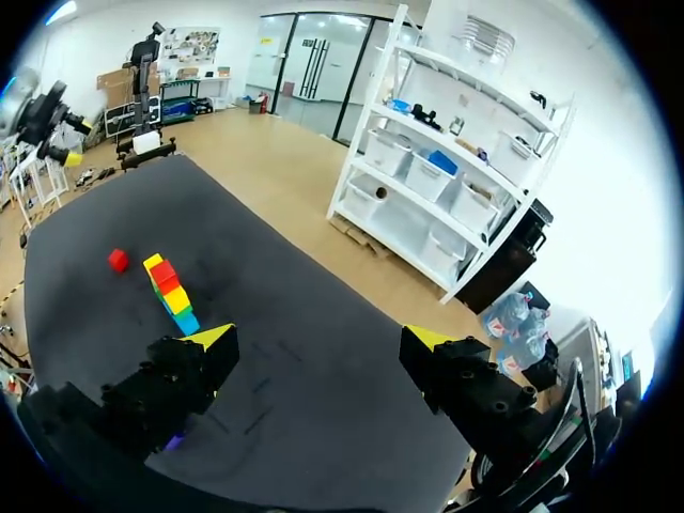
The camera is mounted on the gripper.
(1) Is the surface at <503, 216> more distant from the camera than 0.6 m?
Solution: Yes
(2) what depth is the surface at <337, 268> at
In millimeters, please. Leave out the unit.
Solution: 1488
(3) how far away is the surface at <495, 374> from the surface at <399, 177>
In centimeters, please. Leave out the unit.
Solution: 145.9
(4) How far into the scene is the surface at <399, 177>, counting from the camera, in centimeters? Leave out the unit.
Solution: 136.2
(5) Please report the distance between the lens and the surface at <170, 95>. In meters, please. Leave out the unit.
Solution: 2.248
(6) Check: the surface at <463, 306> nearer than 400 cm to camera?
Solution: Yes
